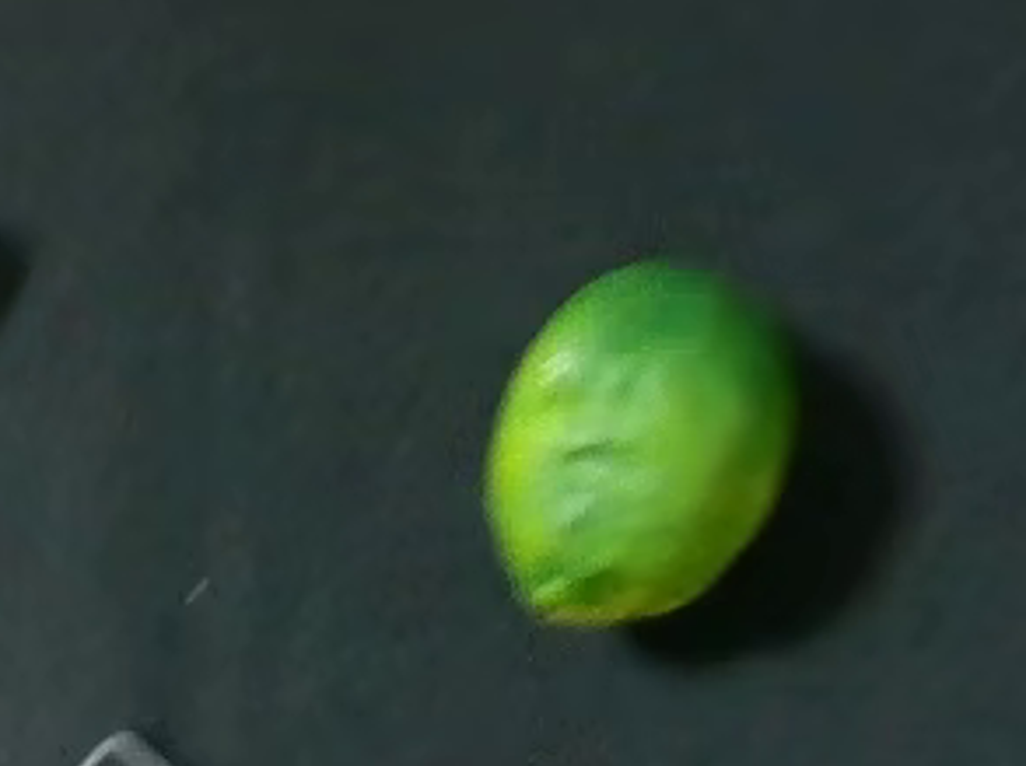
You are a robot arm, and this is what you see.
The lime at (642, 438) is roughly 65 mm across.
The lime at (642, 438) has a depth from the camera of 452 mm.
